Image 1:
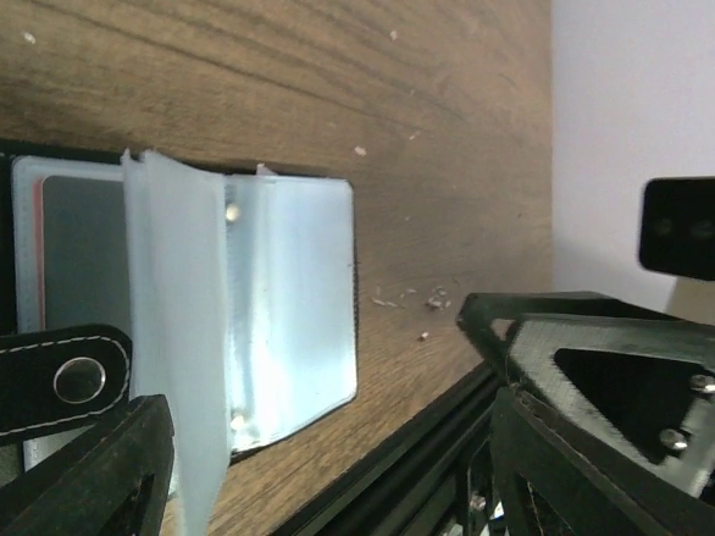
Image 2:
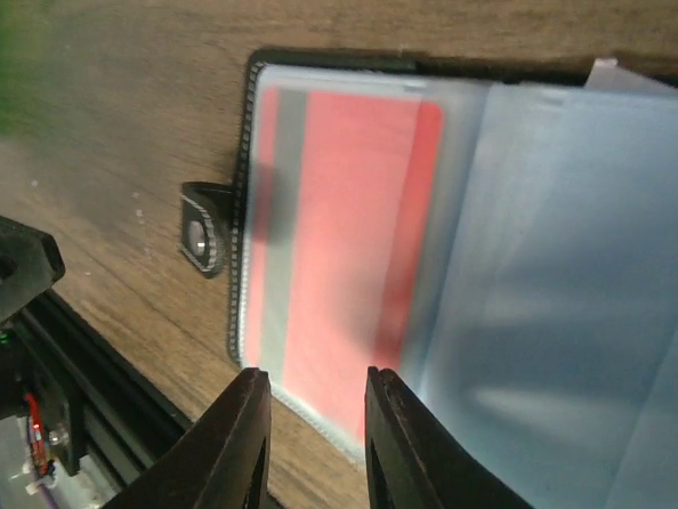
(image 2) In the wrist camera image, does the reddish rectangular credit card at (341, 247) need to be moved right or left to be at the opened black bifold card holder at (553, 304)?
right

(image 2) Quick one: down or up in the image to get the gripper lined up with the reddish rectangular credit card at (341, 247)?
up

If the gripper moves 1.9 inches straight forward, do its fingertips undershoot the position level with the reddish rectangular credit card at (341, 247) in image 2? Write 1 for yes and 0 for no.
0

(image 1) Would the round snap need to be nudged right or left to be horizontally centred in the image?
right

